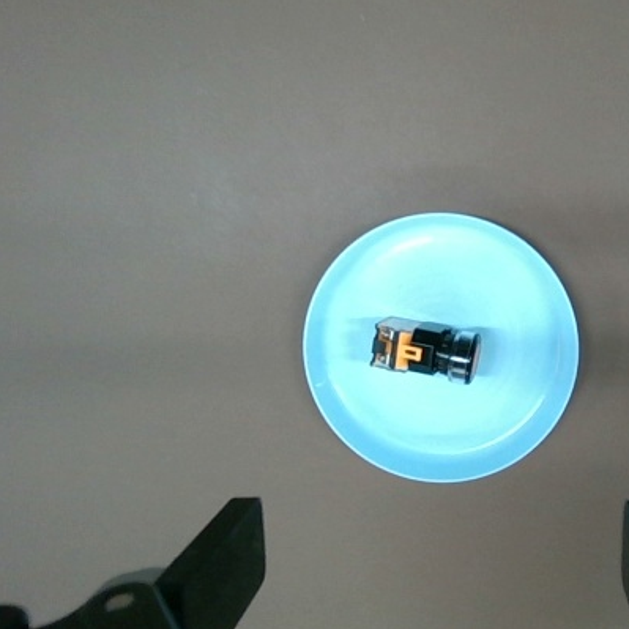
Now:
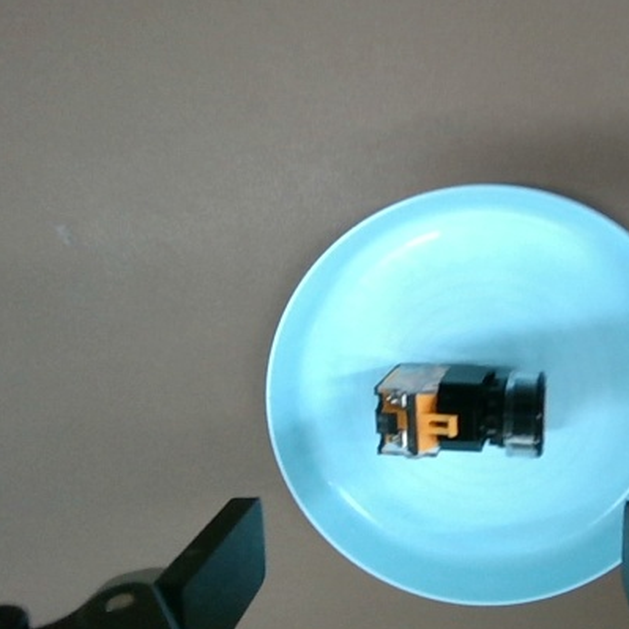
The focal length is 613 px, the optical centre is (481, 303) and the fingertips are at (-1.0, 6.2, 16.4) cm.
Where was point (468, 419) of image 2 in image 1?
[428, 352]
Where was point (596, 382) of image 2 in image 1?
[513, 349]
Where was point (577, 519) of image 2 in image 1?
[485, 436]
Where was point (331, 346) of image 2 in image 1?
[351, 297]
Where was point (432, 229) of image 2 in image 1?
[428, 235]
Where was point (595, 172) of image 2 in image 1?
[532, 219]
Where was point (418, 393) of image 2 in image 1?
[401, 331]
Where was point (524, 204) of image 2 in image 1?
[487, 231]
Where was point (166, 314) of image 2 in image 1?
[249, 260]
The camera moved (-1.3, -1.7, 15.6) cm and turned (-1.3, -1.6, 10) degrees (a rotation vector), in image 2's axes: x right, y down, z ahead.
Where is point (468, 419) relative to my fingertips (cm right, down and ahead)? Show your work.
Match in image 1: (428, 352)
Lens distortion: small
Corrected for the turn = (428, 352) rotated by (1.3, 1.6, -10) degrees = (453, 345)
Parallax in y = 345 - 419 = -74 px
Pixels from centre = 345 - 303 = 42 px
Depth = (focal length · move down - pixels from centre · move ahead) / parallax = (613 · (-1.7) - 42 · 15.6) / (-74) = (-1042.1 - 655.2) / (-74) = -1697.3 / (-74) = 22.9 cm
Right of the camera = (x - centre x) · depth / focal length = (468 - 481) · 22.9 / 613 = -0.5 cm
Down from the camera = (y - centre y) · depth / focal length = (419 - 303) · 22.9 / 613 = 4.3 cm
Offset = (right, down, depth) - fingertips = (-0.5, 4.3, 22.9) - (-1.0, 6.2, 16.4) = (0.5, -1.9, 6.5) cm
Between the fingers? no
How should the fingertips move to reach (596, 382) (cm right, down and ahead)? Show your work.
Match in image 1: (513, 349)
Lens distortion: small
Corrected for the turn = (513, 349) rotated by (1.3, 1.6, -10) degrees = (536, 327)
Parallax in x = 536 - 596 = -60 px
Pixels from centre = 536 - 481 = 55 px
Depth = (focal length · move right - pixels from centre · move ahead) / parallax = (613 · (-1.3) - 55 · 15.6) / (-60) = (-796.9 - 858) / (-60) = -1654.9 / (-60) = 27.6 cm
Right of the camera = (x - centre x) · depth / focal length = (596 - 481) · 27.6 / 613 = 5.2 cm
Down from the camera = (y - centre y) · depth / focal length = (382 - 303) · 27.6 / 613 = 3.6 cm
Offset = (right, down, depth) - fingertips = (5.2, 3.6, 27.6) - (-1.0, 6.2, 16.4) = (6.2, -2.6, 11.2) cm
Between the fingers? no
